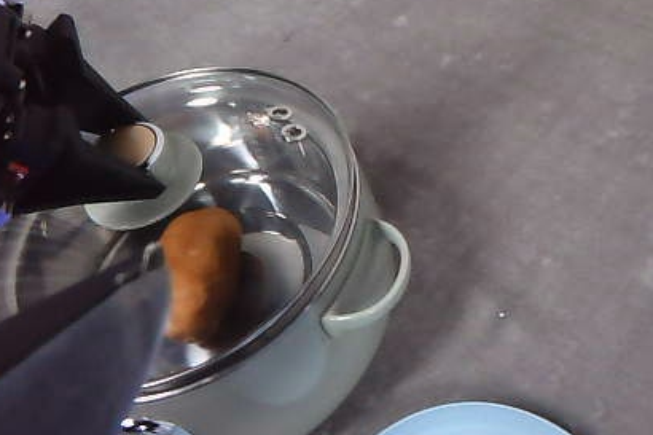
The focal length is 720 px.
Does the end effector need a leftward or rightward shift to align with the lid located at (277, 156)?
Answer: left
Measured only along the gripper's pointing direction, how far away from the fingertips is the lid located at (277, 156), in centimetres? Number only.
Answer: 35.9
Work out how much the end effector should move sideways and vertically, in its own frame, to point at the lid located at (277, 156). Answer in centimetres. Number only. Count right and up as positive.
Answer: -10.4, -13.5
